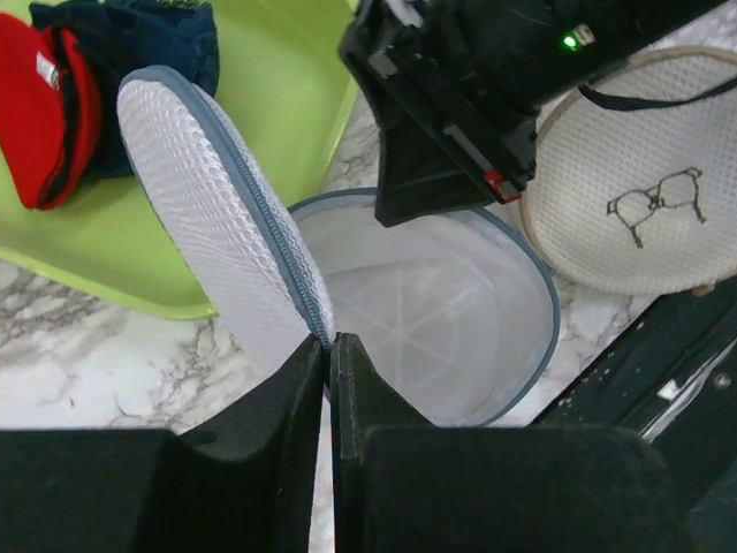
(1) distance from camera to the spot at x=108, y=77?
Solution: Around 34.2 cm.
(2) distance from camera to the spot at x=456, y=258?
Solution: Around 28.8 cm.
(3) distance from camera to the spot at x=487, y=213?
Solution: Around 27.5 cm.
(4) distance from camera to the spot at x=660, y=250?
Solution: Around 32.9 cm.
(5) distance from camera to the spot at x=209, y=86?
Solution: Around 33.8 cm.
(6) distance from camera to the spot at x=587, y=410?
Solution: Around 39.1 cm.
